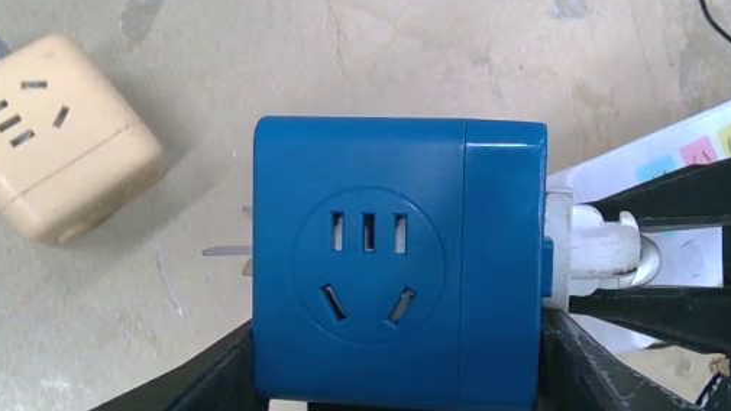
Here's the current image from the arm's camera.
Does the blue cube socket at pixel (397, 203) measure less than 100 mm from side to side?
yes

